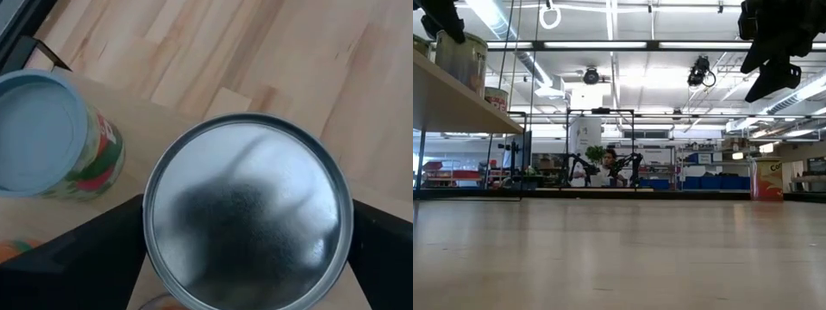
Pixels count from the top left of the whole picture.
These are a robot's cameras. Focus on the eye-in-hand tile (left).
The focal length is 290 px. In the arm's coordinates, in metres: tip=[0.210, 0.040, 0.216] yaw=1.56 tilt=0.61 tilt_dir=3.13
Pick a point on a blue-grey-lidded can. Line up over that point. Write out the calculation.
Blue-grey-lidded can: pixel (32, 136)
Spot straight below the gripper: (249, 212)
Error right in the image ≈ -0.103 m
Error up in the image ≈ 0.039 m
Image right, in the arm's axes = (cos(yaw), sin(yaw)) = (cos(1.56), sin(1.56)) = (0.011, 1.000)
Image up, in the arm's axes = (-sin(yaw), cos(yaw)) = (-1.000, 0.011)
Move = error right × image right + error up × image up = -0.103 × (0.011, 1.000) + 0.039 × (-1.000, 0.011) = (-0.040, -0.103) m
Target = tip + move = (0.210, 0.040) + (-0.040, -0.103) = (0.170, -0.063) m
Distance to move = √((-0.040)² + (-0.103)²) = 0.110 m
Lined up to begin with (within 0.02 m)? 0.110 ≥ 0.02, so no
